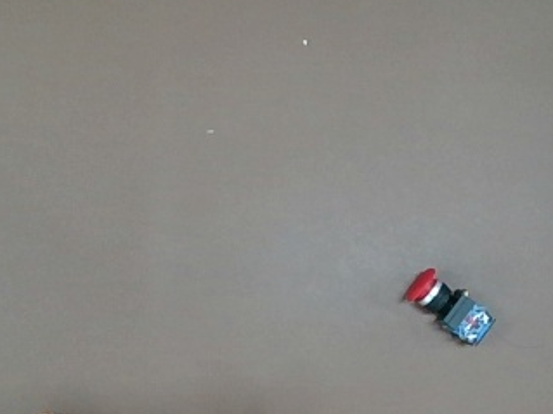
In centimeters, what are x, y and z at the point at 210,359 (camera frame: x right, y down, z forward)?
(-6.3, 14.6, 62.9)

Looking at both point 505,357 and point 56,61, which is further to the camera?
point 56,61

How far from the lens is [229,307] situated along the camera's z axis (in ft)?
2.089

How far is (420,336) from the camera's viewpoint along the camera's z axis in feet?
2.068

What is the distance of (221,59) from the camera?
67.6 centimetres

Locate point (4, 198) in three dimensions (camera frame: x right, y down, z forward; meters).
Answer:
(-0.262, -0.007, 0.655)

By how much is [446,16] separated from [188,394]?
44.6 cm

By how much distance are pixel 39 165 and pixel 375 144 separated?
0.326m

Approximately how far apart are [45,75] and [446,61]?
0.391m

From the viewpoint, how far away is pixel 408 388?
0.623 meters

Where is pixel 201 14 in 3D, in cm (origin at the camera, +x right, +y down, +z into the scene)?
(-7.2, -18.6, 68.3)

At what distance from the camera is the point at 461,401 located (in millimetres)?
620

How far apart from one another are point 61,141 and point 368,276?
12.74 inches

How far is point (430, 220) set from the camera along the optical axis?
0.648 meters

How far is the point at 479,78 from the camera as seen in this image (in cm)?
67.1

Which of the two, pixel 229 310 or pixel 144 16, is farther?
pixel 144 16

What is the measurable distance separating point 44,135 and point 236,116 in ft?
0.614

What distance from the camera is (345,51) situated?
67.6 cm

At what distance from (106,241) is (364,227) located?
248 mm

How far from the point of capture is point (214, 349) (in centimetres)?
63.0
